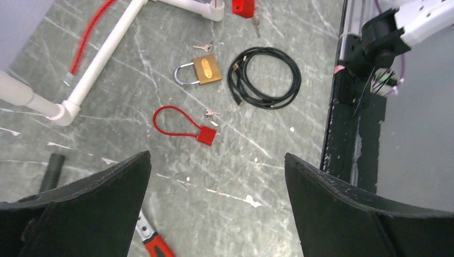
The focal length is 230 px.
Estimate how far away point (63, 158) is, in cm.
44.3
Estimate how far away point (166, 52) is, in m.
0.541
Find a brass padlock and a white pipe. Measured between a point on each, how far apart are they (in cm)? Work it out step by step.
Brass padlock: pixel (205, 63), depth ≈ 51.9 cm
White pipe: pixel (212, 12), depth ≈ 54.7 cm
Gap in the image plane ≈ 13.3 cm
Depth gap = 54.7 - 51.9 = 2.8 cm
Distance = √(gap in the image plane² + depth gap²) = √(13.3² + 2.8²) = 13.6 cm
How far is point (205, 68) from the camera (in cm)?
51.6
